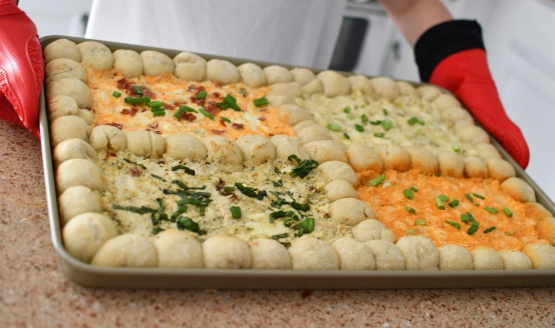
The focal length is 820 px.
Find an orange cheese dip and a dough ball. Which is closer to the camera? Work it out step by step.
Orange cheese dip: at (182, 97), depth ≈ 86.0 cm
Dough ball: at (127, 252), depth ≈ 66.1 cm
Comparison: 66.1 < 86.0
Closer to the camera: dough ball
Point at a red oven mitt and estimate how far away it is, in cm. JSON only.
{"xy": [468, 79], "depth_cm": 103.3}
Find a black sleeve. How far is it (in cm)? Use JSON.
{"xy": [446, 44], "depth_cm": 107.1}
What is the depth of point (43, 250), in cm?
68.3
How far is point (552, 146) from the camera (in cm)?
128.8
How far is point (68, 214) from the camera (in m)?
0.68
